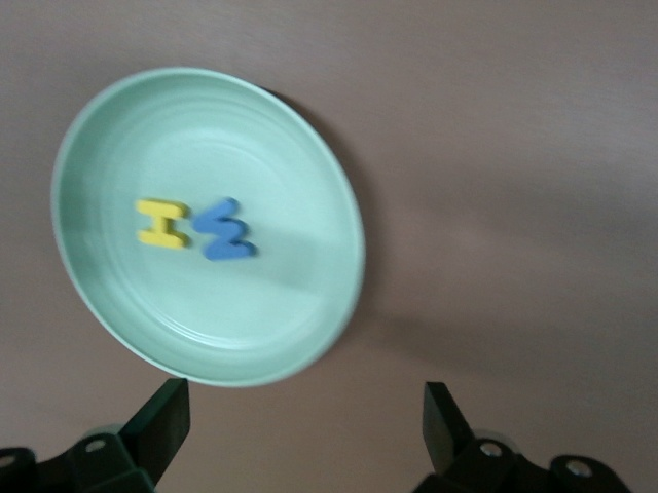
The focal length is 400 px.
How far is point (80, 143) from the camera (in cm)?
24.4
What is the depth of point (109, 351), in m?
0.319
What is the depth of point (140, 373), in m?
0.320
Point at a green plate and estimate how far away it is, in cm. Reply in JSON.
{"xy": [299, 165], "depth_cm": 23.7}
